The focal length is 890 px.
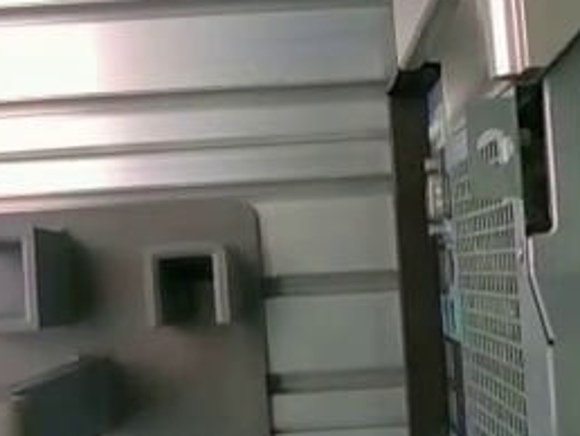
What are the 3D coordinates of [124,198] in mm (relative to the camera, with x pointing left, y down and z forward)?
(68, -8, 372)

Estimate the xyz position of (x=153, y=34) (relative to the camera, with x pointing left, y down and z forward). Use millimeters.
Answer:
(57, -76, 376)

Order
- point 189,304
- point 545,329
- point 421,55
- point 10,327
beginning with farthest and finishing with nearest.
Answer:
point 189,304
point 10,327
point 421,55
point 545,329

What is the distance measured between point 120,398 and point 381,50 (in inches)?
7.05

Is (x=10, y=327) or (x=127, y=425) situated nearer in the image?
(x=10, y=327)

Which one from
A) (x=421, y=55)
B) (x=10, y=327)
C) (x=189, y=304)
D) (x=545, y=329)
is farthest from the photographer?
(x=189, y=304)

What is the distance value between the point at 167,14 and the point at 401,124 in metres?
0.109

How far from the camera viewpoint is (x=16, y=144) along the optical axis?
375 millimetres

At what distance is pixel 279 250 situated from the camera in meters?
0.370

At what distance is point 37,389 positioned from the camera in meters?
0.269

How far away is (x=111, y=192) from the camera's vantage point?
14.67 inches

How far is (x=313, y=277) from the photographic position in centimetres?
36.9

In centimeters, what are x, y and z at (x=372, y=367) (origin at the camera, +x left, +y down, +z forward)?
(-3.4, 6.2, 36.6)

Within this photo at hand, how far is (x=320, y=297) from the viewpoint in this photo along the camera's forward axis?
14.48 inches

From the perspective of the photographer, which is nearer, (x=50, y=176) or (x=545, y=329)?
(x=545, y=329)

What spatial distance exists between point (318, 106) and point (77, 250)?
0.379ft

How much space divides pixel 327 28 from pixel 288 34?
0.016 m

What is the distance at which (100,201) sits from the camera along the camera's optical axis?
0.373 meters

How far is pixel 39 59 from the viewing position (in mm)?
376

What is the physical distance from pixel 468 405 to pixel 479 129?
4.93 inches

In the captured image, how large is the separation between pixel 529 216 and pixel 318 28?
0.184m

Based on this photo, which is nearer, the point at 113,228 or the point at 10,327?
the point at 10,327

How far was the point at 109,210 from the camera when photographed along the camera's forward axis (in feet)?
1.209
